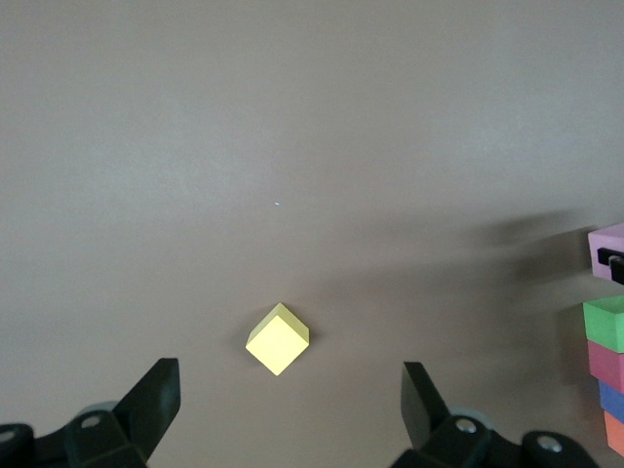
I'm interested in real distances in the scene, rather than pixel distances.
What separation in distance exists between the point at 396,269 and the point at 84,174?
0.469 m

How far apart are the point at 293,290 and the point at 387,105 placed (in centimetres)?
29.6

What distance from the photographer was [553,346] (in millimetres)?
580

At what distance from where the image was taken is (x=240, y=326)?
56.5 centimetres

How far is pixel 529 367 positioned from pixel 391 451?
0.255 m

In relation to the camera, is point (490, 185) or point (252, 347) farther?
point (490, 185)

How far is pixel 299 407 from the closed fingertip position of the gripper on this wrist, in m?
0.465

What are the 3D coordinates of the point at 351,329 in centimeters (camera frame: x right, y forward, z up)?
(5.5, 57.0, -13.7)

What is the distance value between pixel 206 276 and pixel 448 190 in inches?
14.79

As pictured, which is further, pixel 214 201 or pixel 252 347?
pixel 214 201

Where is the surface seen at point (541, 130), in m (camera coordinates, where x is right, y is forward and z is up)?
(0.326, 0.540, 0.156)

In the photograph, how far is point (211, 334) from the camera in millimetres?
566

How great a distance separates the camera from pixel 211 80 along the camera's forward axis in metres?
0.521

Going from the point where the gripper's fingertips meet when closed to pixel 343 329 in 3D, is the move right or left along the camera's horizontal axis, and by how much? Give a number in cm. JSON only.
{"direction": "right", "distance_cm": 5.3}

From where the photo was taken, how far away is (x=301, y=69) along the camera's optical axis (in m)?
0.522

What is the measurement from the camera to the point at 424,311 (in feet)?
1.866

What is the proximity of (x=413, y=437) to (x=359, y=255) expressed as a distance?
16.76 inches

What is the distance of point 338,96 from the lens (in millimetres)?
527

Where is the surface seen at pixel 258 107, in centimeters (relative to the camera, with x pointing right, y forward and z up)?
(-7.8, 52.7, 18.2)

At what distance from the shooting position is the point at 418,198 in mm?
548

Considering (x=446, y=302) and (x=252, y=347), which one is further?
(x=446, y=302)

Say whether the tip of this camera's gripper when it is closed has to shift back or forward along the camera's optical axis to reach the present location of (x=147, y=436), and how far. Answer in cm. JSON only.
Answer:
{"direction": "back", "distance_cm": 4.0}

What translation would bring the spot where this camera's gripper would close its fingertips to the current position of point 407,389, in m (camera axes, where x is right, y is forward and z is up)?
(0.046, -0.019, 0.004)

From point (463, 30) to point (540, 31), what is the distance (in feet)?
0.357

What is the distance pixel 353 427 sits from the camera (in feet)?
1.934
